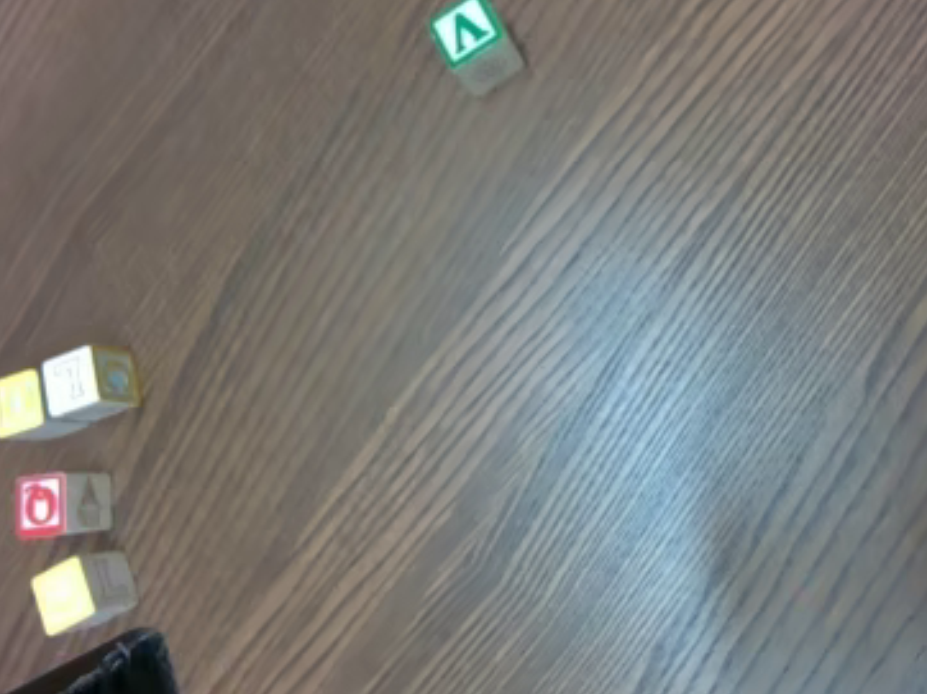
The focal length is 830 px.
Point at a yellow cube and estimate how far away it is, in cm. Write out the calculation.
Pixel: (24, 423)
Edge pixels: (27, 369), (41, 440)
Span in the image = √((41 - 27)² + (440 - 369)²) = 72 px
Actual span ≈ 3.6 cm
Depth = focal length · actual span / span in the image = 830 · 3.6 / 72 = 41.5 cm
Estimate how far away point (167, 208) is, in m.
0.447
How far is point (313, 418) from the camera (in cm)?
41.0
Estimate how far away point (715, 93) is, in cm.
37.7
